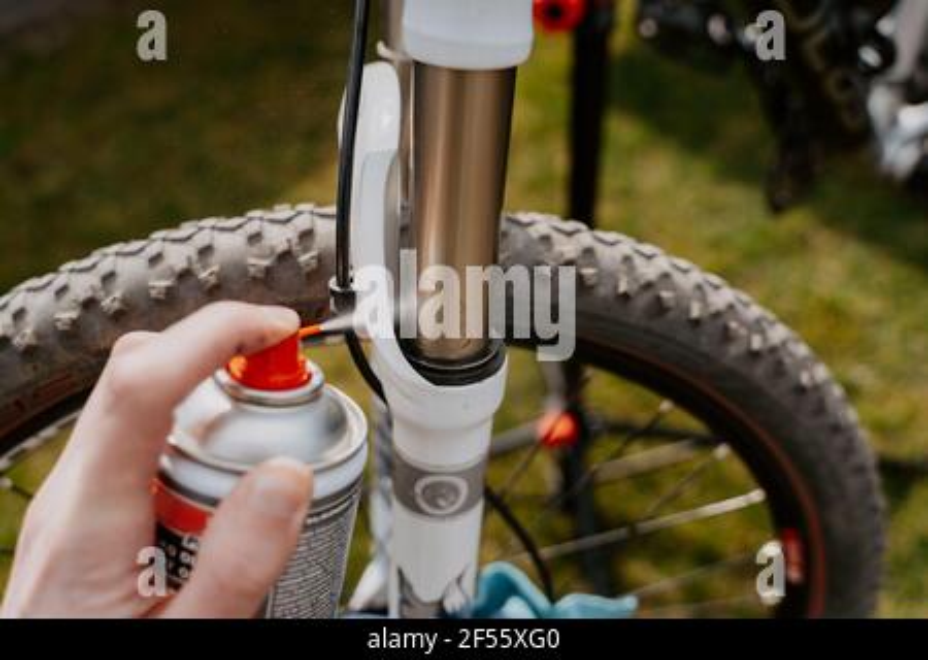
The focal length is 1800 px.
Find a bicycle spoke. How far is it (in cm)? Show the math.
Pixel: (648, 526)
Opposite edges: (510, 559), (764, 496)
Apparent size = √((764 − 510)² + (559 − 496)²) = 262 px
Physical size ≈ 15.2 cm
Depth = focal length × physical size / apparent size = 1800 × 15.2 / 262 = 104.4 cm
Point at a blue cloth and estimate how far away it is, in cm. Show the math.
Pixel: (535, 603)
Opposite edges: (477, 590), (634, 611)
Apparent size = √((634 − 477)² + (611 − 590)²) = 158 px
Physical size ≈ 7.3 cm
Depth = focal length × physical size / apparent size = 1800 × 7.3 / 158 = 83.2 cm
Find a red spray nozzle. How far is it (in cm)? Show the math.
Pixel: (271, 368)
Opposite edges: (229, 374), (304, 361)
Apparent size = √((304 − 229)² + (374 − 361)²) = 76 px
Physical size ≈ 2.5 cm
Depth = focal length × physical size / apparent size = 1800 × 2.5 / 76 = 59.2 cm
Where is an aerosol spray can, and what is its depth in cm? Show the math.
Pixel: (252, 438)
Opposite edges: (248, 357), (289, 617)
Apparent size = √((289 − 248)² + (617 − 357)²) = 263 px
Physical size ≈ 8.8 cm
Depth = focal length × physical size / apparent size = 1800 × 8.8 / 263 = 60.2 cm
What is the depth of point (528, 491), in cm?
119.6
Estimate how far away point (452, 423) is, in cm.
67.3
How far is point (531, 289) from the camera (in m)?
0.77
